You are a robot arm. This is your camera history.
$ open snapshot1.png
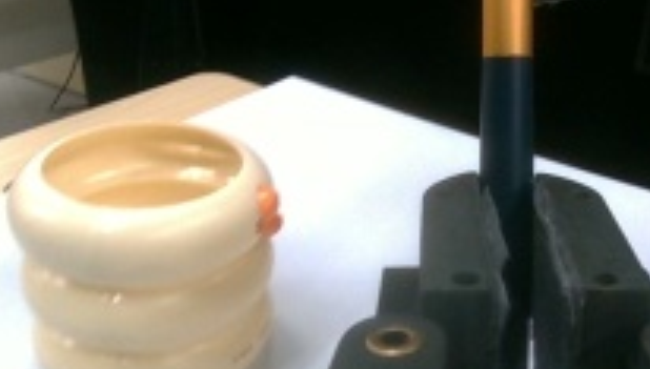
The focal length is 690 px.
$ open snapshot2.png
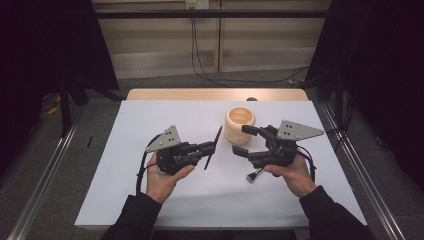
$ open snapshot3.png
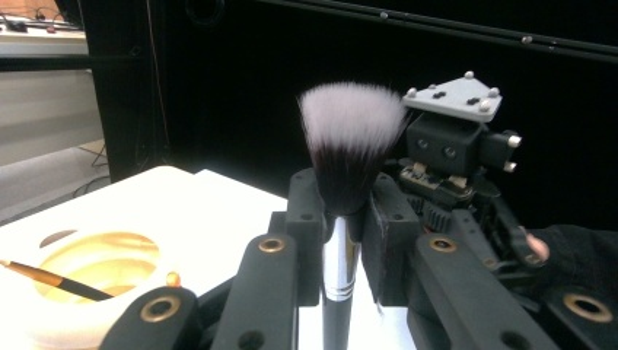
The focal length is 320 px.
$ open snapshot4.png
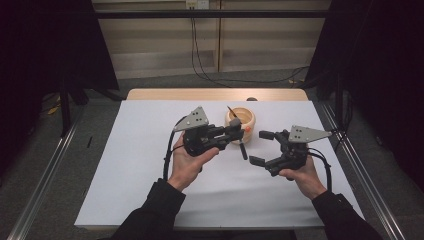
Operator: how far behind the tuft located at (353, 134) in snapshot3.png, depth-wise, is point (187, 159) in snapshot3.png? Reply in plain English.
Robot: Depth difference is 148.3 centimetres.
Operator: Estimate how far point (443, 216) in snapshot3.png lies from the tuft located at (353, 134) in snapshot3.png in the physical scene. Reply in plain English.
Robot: Approximately 14.1 centimetres.
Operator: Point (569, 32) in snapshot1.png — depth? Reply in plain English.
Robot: Maybe 95.9 centimetres.
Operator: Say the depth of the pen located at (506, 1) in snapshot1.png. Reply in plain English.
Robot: It's 8.8 centimetres away.
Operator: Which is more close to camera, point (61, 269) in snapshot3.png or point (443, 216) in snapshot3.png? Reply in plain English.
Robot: I'd say point (443, 216) in snapshot3.png.
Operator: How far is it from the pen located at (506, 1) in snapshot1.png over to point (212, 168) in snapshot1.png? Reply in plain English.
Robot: Close to 25.6 centimetres.
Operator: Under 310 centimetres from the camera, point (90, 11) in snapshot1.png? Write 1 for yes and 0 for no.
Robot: 1
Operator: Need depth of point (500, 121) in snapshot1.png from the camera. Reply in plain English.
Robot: It's 8.9 centimetres away.
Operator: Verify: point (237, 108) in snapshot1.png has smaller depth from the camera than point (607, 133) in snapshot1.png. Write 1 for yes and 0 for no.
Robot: 1
